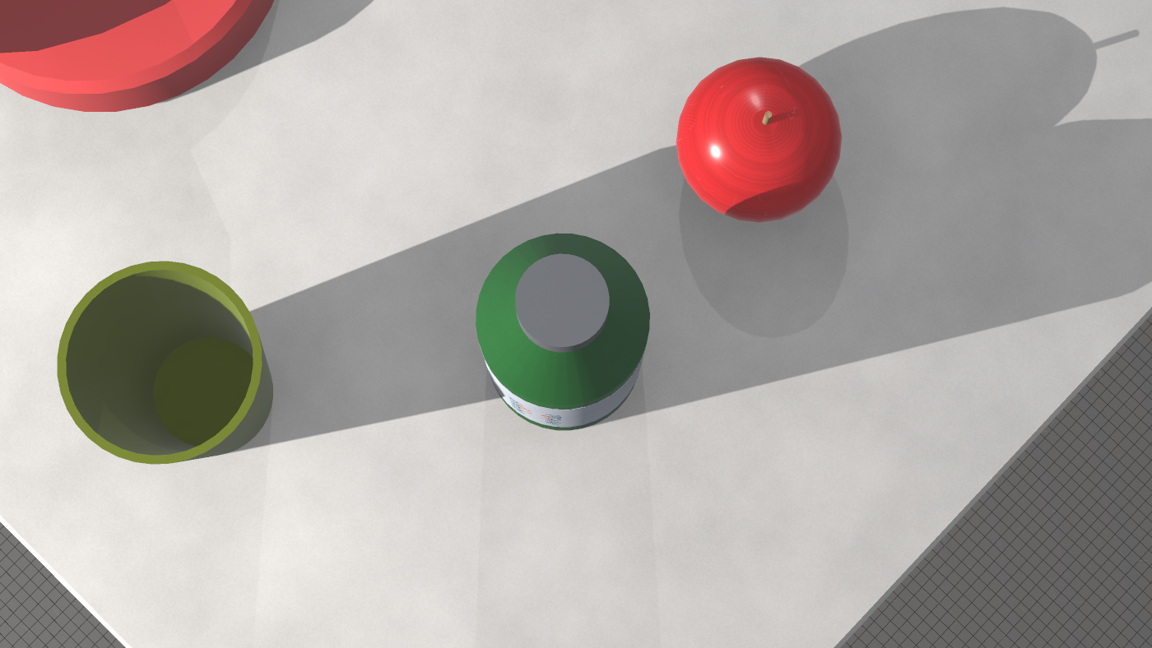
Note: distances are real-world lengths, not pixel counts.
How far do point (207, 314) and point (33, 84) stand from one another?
11.2cm

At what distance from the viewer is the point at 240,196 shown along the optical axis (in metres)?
0.779

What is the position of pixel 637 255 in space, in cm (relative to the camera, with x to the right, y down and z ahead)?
(2.4, -2.6, 77.6)

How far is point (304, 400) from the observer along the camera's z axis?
0.767 meters

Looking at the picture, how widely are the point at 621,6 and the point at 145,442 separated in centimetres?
25.0

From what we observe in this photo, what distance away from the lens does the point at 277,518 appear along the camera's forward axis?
29.96 inches

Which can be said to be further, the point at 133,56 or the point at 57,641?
the point at 57,641

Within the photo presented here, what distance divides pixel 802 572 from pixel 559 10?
0.779 ft

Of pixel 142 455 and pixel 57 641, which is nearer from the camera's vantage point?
pixel 142 455

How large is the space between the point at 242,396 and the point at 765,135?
0.722 ft

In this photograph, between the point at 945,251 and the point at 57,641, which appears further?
the point at 57,641

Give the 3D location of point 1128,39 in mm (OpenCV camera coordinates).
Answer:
(216, -111, 788)

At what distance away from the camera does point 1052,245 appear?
30.56 inches

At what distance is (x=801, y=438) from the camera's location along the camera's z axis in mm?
765

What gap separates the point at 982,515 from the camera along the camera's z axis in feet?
5.397

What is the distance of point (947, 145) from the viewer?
782 mm

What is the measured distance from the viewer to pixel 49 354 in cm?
77.0
